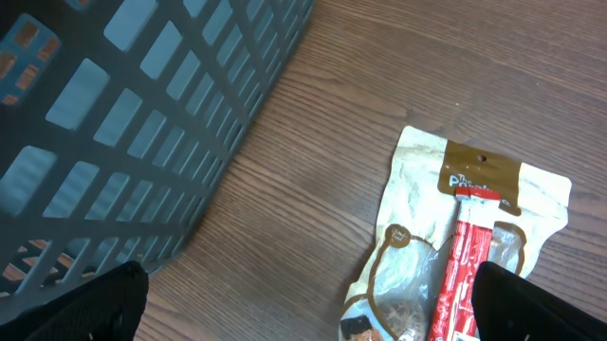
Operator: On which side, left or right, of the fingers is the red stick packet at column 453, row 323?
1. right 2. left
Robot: 1. right
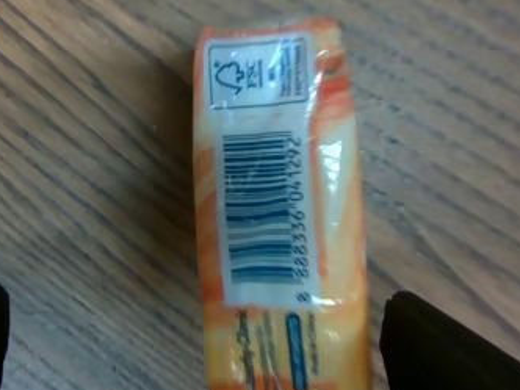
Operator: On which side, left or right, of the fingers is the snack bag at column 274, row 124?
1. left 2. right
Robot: 2. right
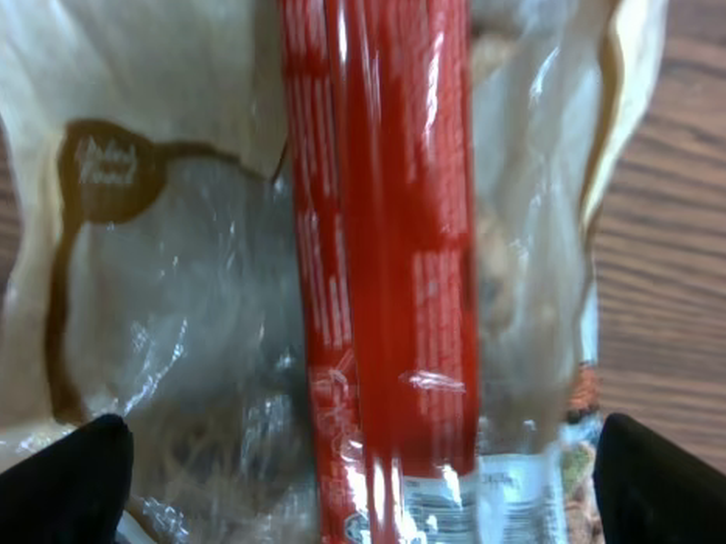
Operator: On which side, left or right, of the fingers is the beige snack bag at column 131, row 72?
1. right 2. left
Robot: 2. left
